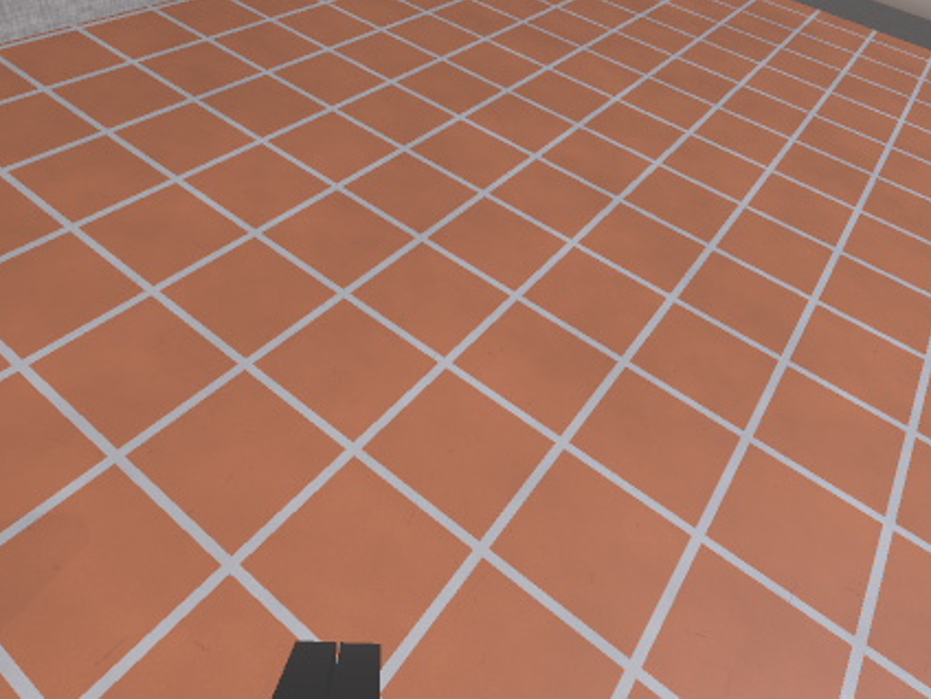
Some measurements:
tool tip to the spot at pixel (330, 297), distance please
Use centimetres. 21.1 cm
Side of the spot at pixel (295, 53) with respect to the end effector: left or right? left
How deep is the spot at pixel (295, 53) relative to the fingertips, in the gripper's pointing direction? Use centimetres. 39.8 cm
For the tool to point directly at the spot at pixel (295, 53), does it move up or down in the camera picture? up
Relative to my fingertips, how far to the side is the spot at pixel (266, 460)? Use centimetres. 4.3 cm to the left
